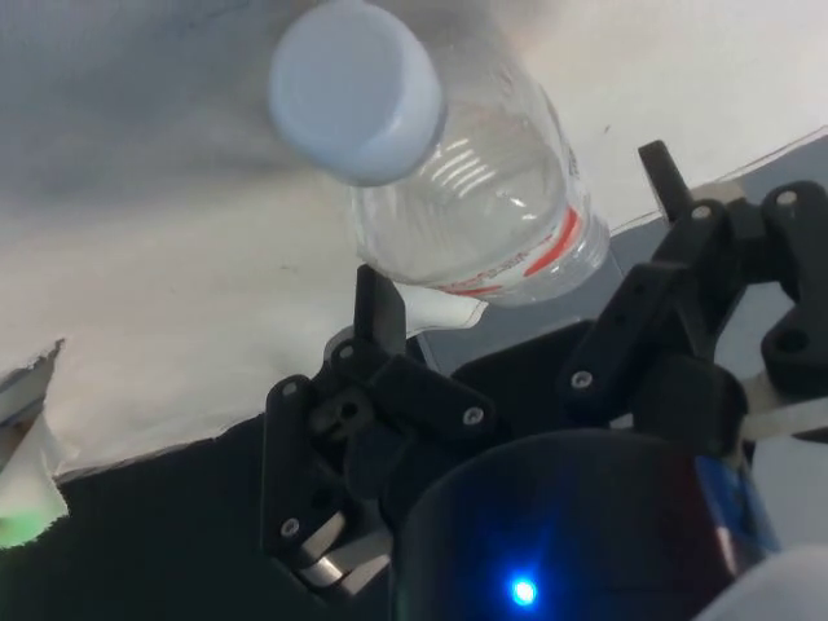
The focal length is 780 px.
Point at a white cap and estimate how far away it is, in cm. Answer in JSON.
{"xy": [355, 83], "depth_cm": 14.9}
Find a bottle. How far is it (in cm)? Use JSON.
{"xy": [446, 142], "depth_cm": 17.2}
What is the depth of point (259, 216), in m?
0.296
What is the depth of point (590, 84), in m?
0.296
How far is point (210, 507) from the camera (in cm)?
93.8
